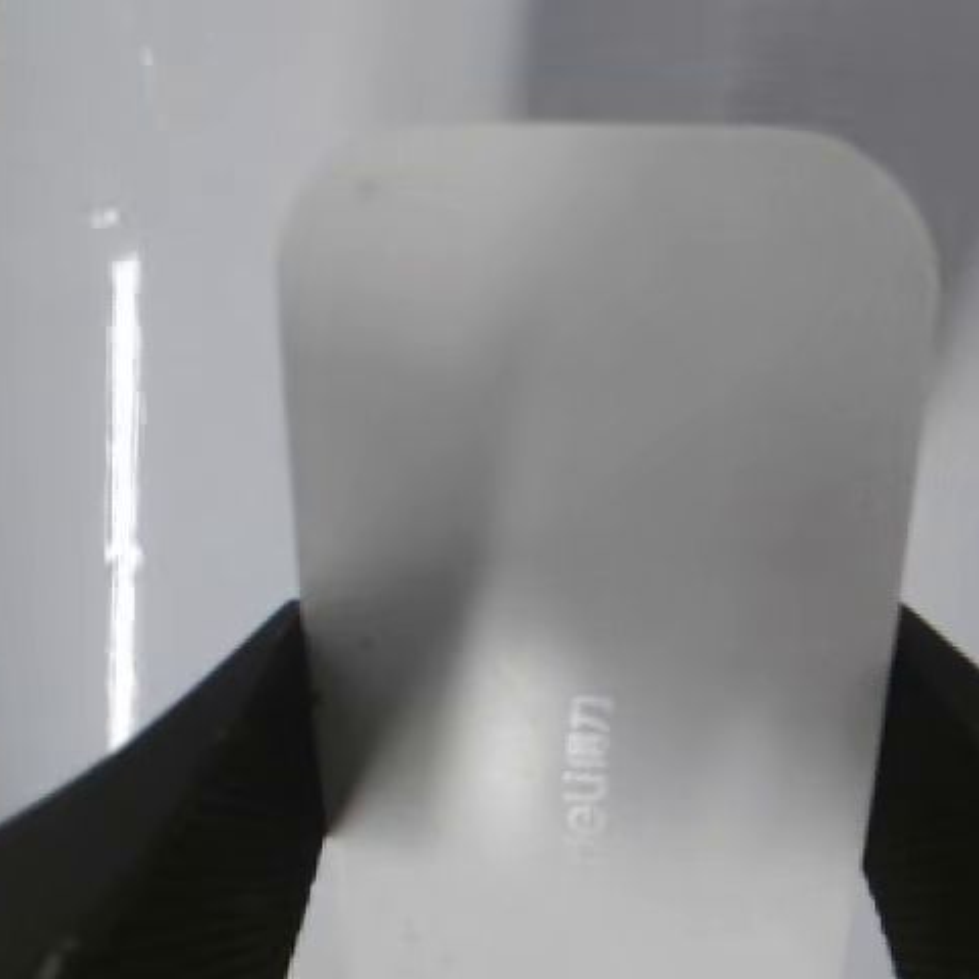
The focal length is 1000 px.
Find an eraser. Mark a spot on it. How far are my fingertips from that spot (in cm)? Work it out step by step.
Where the fingertips would meet: pixel (588, 661), depth ~ 12.1 cm
Eraser: pixel (604, 451), depth ~ 9.0 cm
Forward = object depth - fingertip depth = 9.0 - 12.1 = -3.1 cm
Right of the fingertips ~ 0.2 cm
Down from the fingertips ~ -2.5 cm
Distance = sqrt(forward**2 + right**2 + down**2) = sqrt((-3.1)**2 + 0.2**2 + (-2.5)**2) = 4.0 cm
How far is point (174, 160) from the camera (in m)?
0.170
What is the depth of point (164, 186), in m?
0.173
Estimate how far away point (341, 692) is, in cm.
10.0
